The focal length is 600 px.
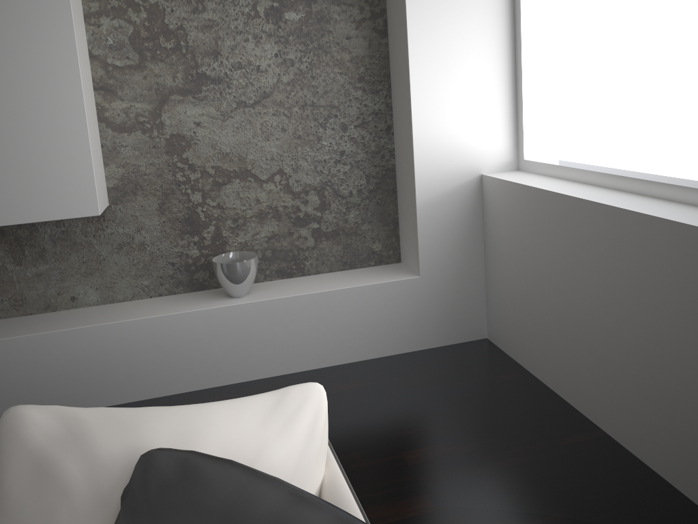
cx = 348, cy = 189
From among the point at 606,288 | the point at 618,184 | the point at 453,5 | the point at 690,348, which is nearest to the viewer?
the point at 690,348

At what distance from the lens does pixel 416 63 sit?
9.36 feet

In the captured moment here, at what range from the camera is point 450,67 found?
2.90 meters

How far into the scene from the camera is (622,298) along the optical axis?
6.81ft

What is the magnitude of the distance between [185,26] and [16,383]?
69.2 inches

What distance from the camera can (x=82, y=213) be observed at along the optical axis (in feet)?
8.43

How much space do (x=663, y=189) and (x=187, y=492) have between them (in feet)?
6.23

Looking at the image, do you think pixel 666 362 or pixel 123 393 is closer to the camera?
pixel 666 362

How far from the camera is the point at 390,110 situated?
3.15 metres

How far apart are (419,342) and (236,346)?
922 mm

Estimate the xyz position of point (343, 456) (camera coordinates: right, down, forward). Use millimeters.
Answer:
(-19, 981, 2214)

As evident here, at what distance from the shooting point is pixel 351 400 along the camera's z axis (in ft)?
8.58

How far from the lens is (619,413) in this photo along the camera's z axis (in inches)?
85.0

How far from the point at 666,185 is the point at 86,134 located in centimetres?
227

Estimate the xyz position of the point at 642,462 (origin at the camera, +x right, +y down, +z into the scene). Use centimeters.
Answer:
(101, 93, 206)

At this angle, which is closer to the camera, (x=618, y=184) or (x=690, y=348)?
(x=690, y=348)

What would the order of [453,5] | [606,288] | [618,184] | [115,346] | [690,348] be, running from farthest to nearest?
[453,5] > [115,346] > [618,184] > [606,288] > [690,348]

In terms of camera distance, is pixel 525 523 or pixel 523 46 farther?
pixel 523 46

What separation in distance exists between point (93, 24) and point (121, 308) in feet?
4.33

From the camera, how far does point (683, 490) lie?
6.21ft

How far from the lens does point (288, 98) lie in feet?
9.85

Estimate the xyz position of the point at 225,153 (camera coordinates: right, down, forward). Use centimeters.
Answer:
(-61, -18, 296)

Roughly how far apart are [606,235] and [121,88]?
2.18 metres
